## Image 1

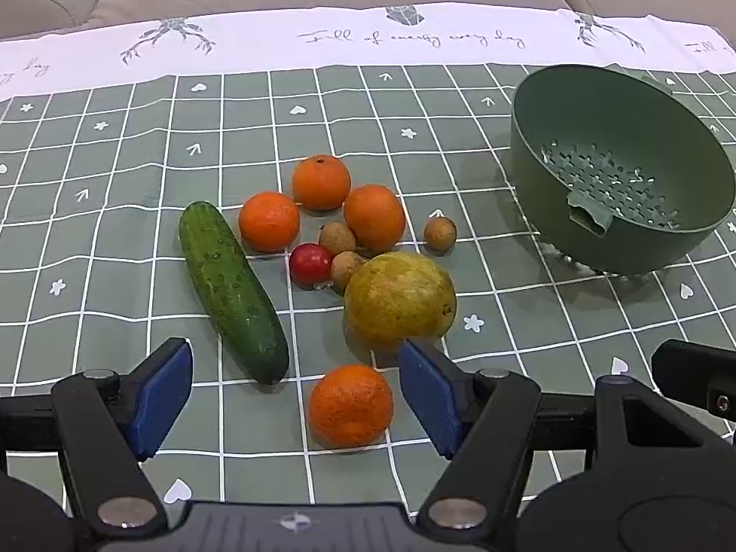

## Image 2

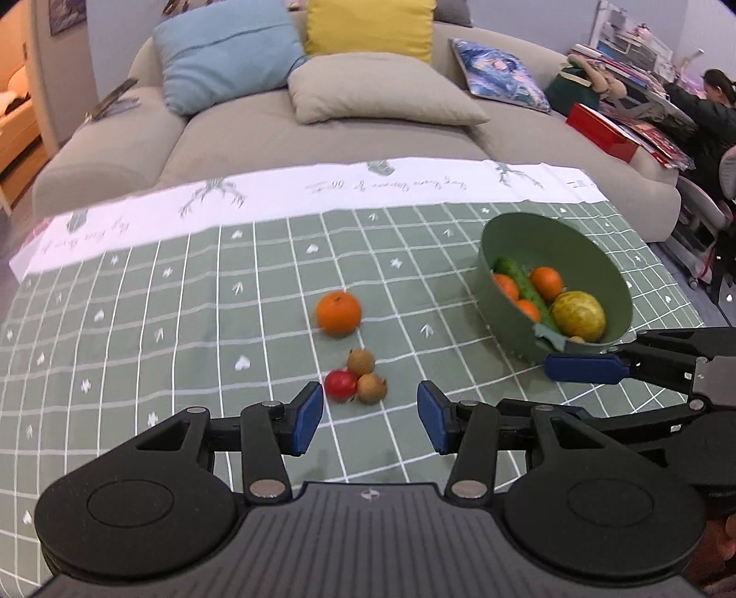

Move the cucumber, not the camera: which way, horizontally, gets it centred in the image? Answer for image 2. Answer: Left
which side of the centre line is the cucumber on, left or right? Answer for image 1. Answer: Left
